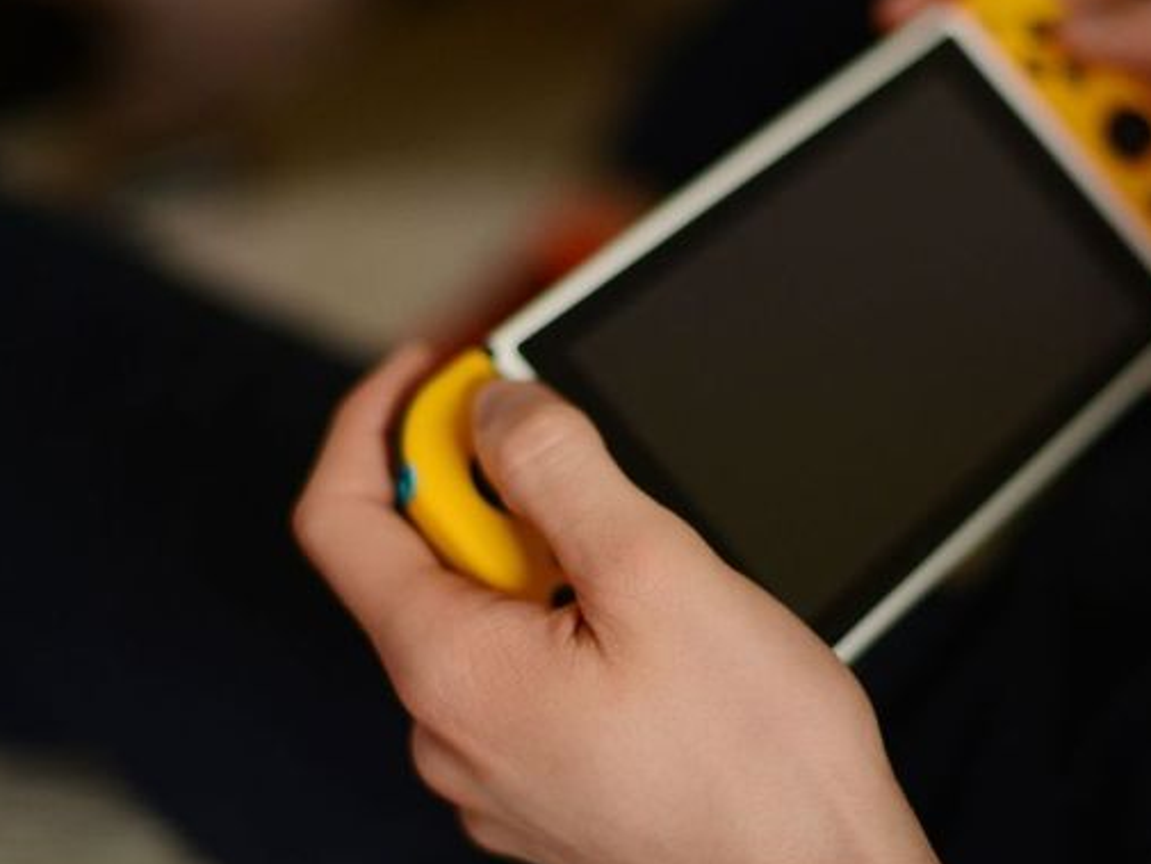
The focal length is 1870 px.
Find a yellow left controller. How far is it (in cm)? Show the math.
Location: (466, 491)
Endpoints: (422, 386), (520, 598)
Apparent span = sqrt((520 - 422)**2 + (598 - 386)**2) = 234 px
Actual span ~ 5.1 cm
Distance = focal length * actual span / apparent span = 1870 * 5.1 / 234 = 40.8 cm
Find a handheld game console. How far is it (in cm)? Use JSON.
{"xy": [732, 256], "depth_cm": 46.2}
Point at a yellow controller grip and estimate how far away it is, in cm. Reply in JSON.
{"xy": [1122, 137], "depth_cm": 50.4}
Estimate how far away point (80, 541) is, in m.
0.487
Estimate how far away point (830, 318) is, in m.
0.472
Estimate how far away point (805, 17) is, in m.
0.660
